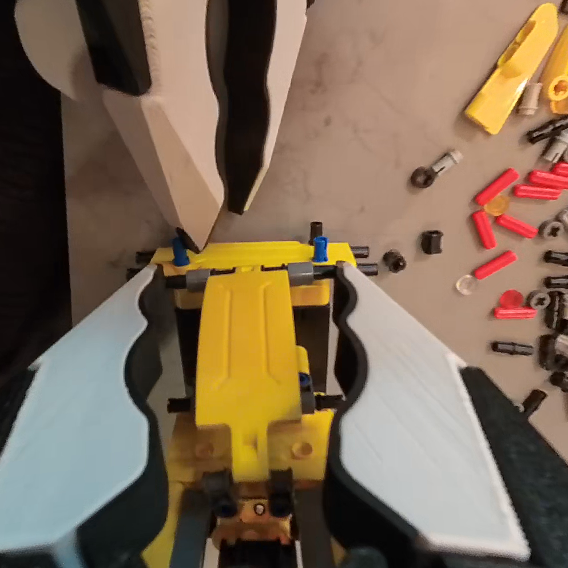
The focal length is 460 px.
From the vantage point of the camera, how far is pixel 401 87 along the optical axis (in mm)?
170

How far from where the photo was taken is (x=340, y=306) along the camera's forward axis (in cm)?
12.9

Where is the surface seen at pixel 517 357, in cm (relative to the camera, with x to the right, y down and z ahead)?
(10.4, 3.5, 21.4)

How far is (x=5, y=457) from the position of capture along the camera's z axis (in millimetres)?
69

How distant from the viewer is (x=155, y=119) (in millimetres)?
105

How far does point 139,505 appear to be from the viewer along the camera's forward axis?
0.07m

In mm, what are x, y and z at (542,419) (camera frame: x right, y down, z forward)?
(123, 66, 227)

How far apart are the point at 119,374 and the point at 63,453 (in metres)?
0.02

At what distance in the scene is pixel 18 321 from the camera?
200 millimetres

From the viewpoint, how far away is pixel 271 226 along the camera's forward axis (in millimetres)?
186

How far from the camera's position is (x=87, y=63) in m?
0.12

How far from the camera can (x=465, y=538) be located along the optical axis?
0.206 ft

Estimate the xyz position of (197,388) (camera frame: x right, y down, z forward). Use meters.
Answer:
(-0.021, 0.025, 0.105)
